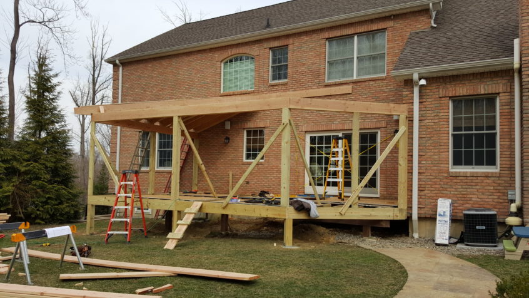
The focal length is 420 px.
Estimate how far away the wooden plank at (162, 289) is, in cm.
557.0
